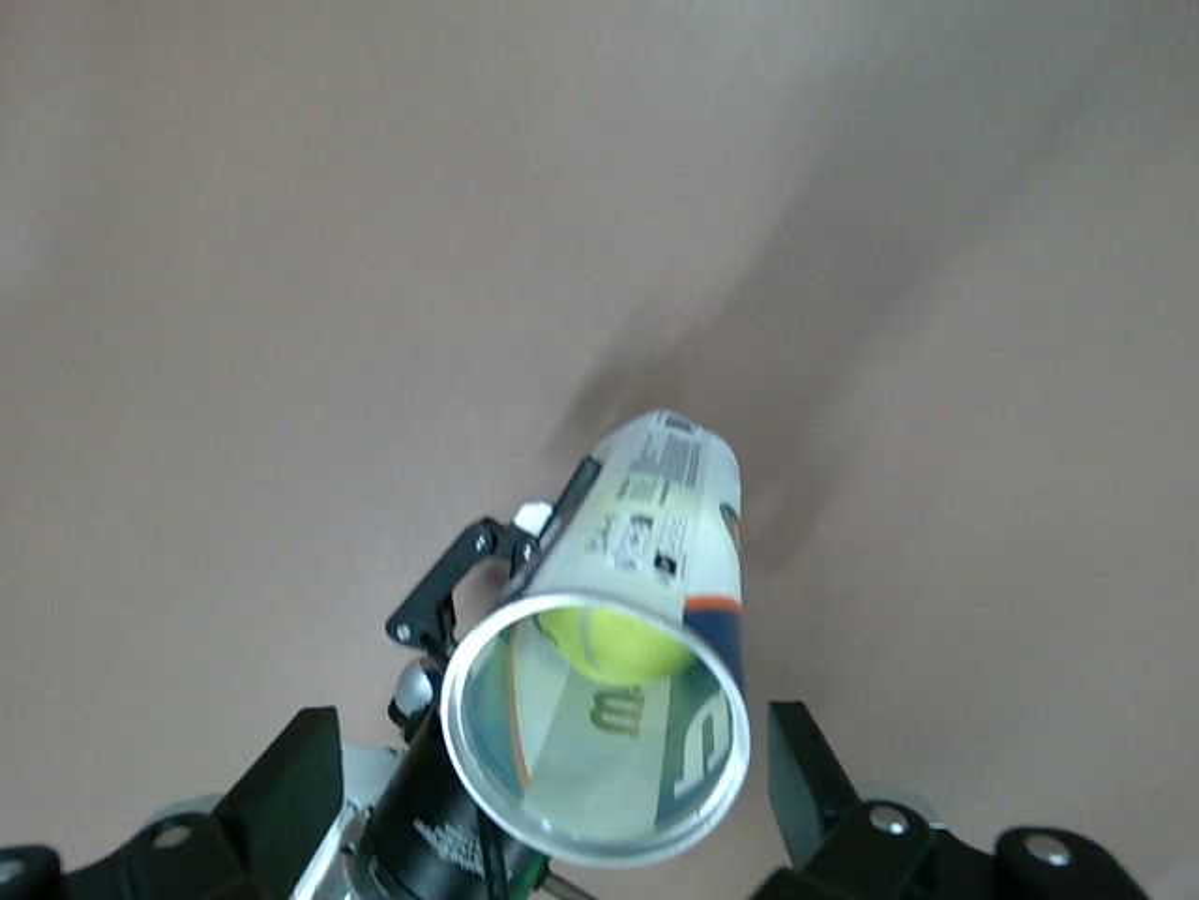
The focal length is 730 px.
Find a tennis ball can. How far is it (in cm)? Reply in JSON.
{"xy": [596, 720], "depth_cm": 22.4}
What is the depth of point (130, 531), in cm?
46.2
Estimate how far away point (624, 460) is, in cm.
27.6
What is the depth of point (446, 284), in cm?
38.4
